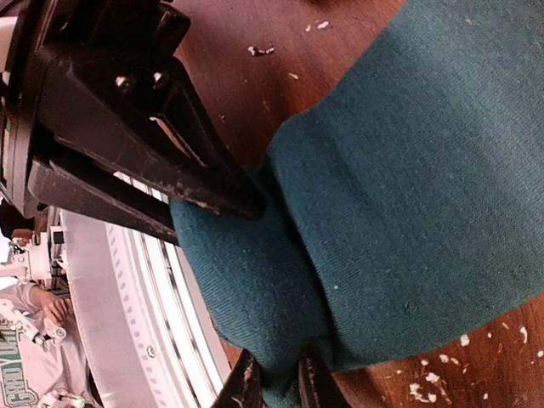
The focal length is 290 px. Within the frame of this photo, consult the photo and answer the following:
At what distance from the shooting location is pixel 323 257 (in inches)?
3.20

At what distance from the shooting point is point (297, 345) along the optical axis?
2.94 inches

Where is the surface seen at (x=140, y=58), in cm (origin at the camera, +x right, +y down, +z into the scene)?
(-5.1, -5.4, 9.2)

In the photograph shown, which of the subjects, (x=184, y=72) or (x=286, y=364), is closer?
(x=286, y=364)

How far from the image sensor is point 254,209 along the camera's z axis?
0.294 feet

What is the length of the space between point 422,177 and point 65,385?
3.371ft

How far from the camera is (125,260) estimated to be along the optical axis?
22.2cm

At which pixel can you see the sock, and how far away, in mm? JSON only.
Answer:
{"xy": [409, 186], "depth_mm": 71}

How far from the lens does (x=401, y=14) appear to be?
7.0 centimetres

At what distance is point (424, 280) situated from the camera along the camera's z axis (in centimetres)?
6.7

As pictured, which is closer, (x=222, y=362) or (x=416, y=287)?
(x=416, y=287)

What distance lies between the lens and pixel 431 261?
0.067 meters

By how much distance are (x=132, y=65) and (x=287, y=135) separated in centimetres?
6.0

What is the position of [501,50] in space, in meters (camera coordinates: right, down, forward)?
(0.060, -0.040, 0.053)

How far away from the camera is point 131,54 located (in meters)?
0.089

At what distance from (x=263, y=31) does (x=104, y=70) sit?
76 millimetres

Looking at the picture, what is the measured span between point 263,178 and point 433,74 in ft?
0.209

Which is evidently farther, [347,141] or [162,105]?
[162,105]
